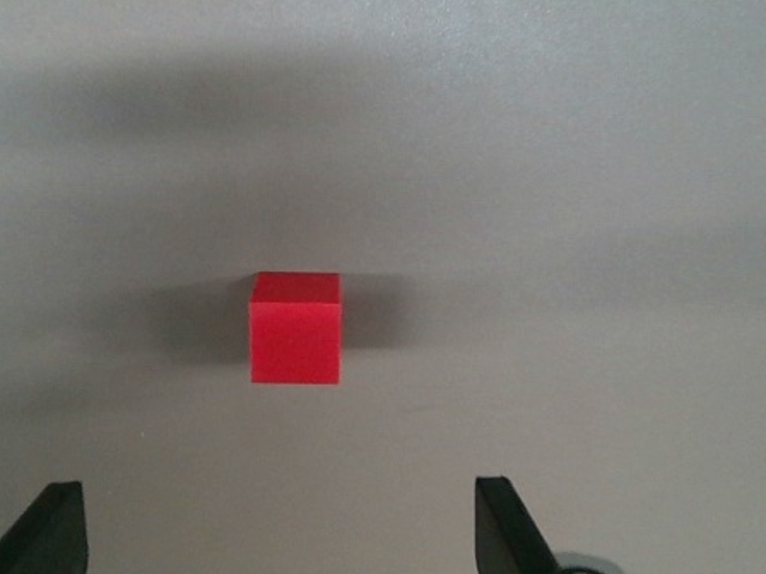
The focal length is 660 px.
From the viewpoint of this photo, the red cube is 25.5 cm away.
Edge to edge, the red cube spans 3.5 cm.
